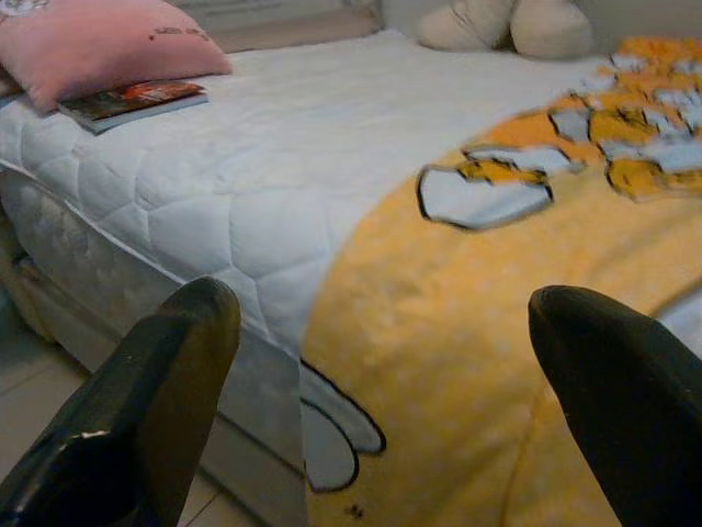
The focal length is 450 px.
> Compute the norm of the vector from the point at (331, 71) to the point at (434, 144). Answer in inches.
19.3in
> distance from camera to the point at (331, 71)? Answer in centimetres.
97.6cm
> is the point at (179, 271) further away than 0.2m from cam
Yes
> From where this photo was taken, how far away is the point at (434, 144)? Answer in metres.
0.591m
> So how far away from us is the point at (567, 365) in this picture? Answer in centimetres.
8.8cm
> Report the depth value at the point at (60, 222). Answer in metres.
0.647m
